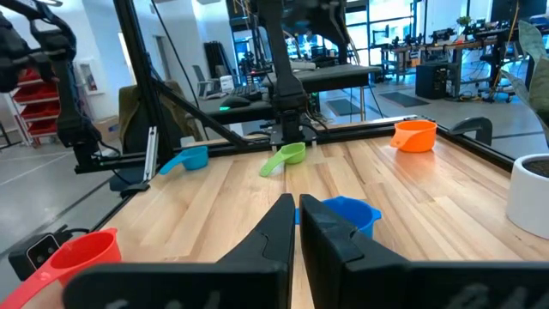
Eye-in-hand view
Which way would a fan aimed from the blue cup near (352,209) at the red cup near (62,264) push the air, left or right as seen by the camera? Answer in JSON. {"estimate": "left"}
With a horizontal ruler's zero at the left edge of the photo, which has the smaller reading, the red cup near (62,264) or the blue cup near (352,209)? Answer in JSON. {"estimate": "the red cup"}
